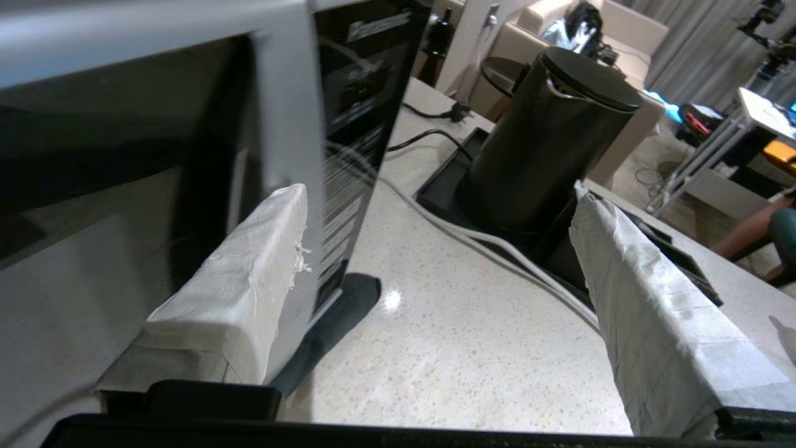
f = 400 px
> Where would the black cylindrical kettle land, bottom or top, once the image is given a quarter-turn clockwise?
bottom
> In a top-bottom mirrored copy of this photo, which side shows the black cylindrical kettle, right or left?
right
